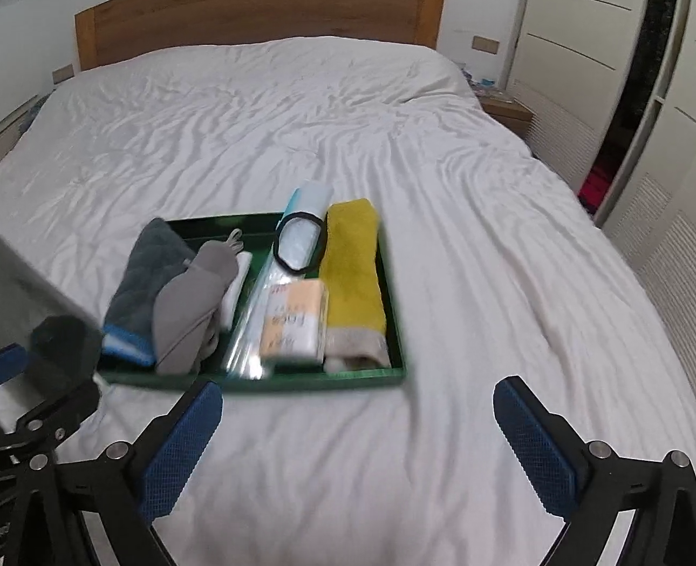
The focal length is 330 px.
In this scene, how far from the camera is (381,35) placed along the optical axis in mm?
1127

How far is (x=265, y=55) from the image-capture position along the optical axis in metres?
0.82

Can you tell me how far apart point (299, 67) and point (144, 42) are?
0.84m

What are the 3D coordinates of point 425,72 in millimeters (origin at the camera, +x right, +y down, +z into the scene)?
(212, -584, 795)

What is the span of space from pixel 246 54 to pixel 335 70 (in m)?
0.29

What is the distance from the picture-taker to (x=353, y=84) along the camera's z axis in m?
0.78

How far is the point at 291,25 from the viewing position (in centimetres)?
105.4

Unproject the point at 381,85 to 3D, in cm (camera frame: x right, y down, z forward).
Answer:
(8.5, -51.8, 77.9)

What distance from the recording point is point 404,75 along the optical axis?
0.79 metres

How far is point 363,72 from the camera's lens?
0.80m

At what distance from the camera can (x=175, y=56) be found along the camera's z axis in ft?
2.75

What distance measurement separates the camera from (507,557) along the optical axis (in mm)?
167

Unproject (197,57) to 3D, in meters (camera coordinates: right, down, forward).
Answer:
(-0.484, -0.717, 0.826)

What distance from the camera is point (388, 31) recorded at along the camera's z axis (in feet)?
3.65
